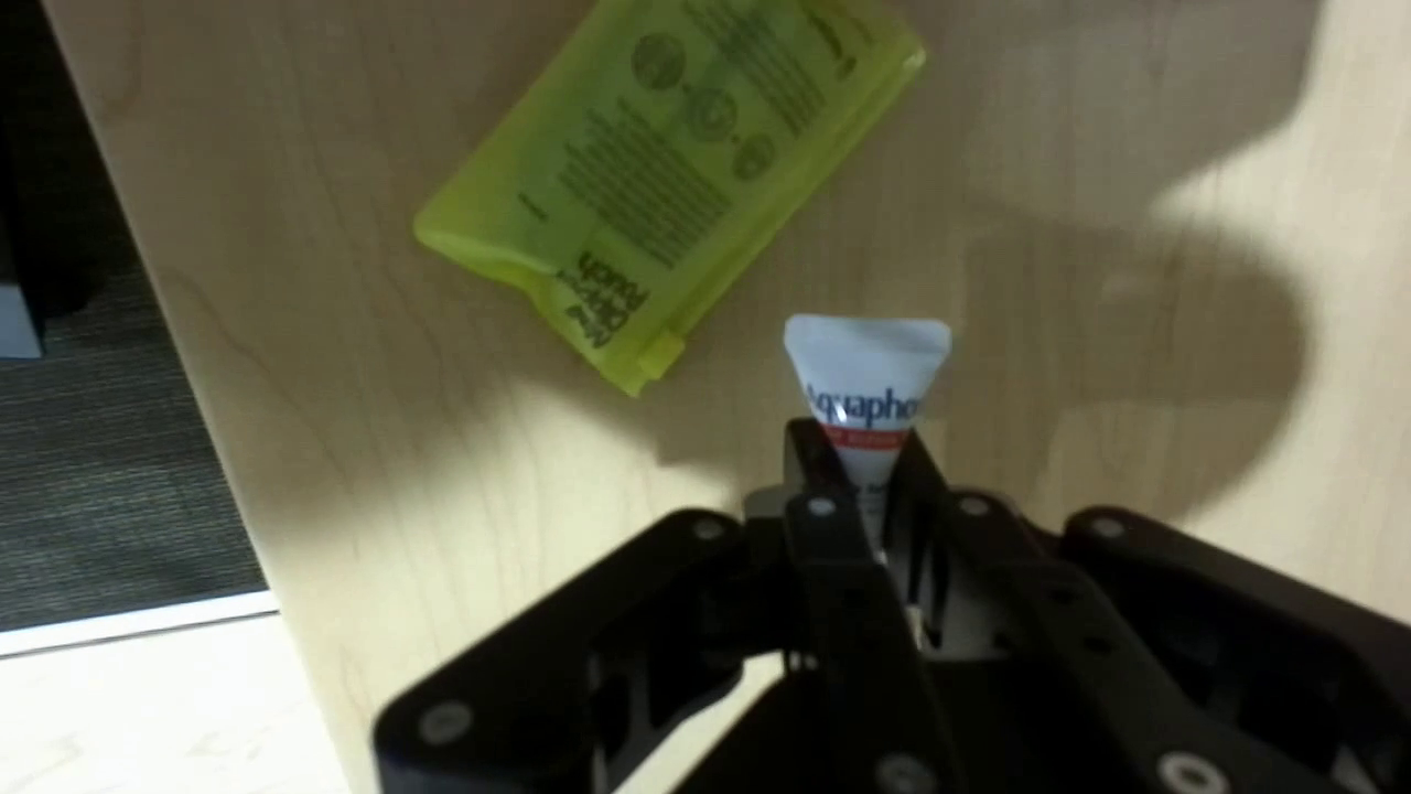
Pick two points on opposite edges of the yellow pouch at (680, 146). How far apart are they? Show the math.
Real span ≈ 5.8 cm
Edges: (563, 46), (779, 230)
Span in the image = √((779 − 563)² + (230 − 46)²) = 284 px
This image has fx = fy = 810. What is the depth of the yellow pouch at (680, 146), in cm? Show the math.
Distance from the camera = focal length × real span ÷ span in the image = 810 × 5.8 ÷ 284 = 16.5 cm
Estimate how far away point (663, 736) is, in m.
0.11
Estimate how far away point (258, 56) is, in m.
0.15
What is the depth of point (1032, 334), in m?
0.21
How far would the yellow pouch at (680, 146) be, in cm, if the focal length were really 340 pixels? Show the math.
Distance from the camera = focal length × real span ÷ span in the image = 340 × 5.8 ÷ 284 = 6.9 cm
